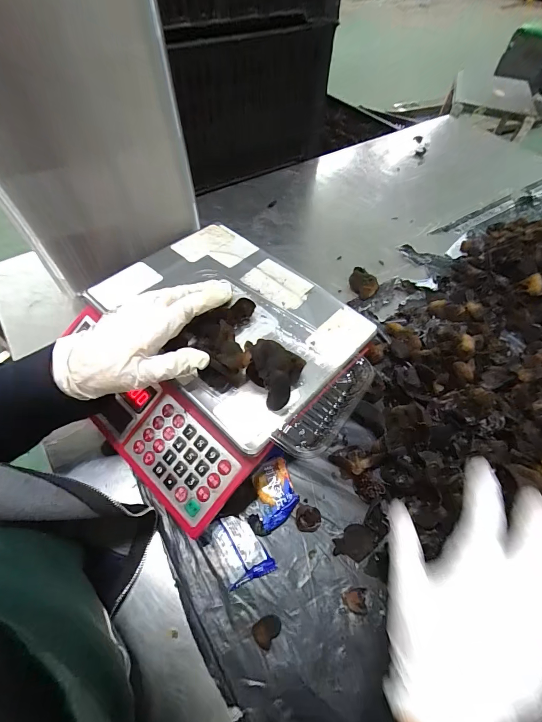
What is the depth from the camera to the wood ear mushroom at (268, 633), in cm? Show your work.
Opposite edges: (277, 616), (258, 647)
Actual span across the line of sight ≈ 3.5 cm
Span in the image = sqrt((277 - 258)^2 + (647 - 616)^2) = 36 px
Focal length ≈ 330 px
Depth = focal length * actual span / span in the image = 330 * 3.5 / 36 = 32.1 cm
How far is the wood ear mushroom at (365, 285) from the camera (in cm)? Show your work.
Opposite edges: (350, 275), (375, 294)
Actual span across the line of sight ≈ 5.6 cm
Span in the image = sqrt((375 - 350)^2 + (294 - 275)^2) = 31 px
Depth = focal length * actual span / span in the image = 330 * 5.6 / 31 = 59.6 cm
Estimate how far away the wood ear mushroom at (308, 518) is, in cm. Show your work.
Opposite edges: (308, 504), (308, 532)
Actual span across the line of sight ≈ 3.2 cm
Span in the image = 532 - 504 = 28 px
Depth = focal length * actual span / span in the image = 330 * 3.2 / 28 = 37.7 cm
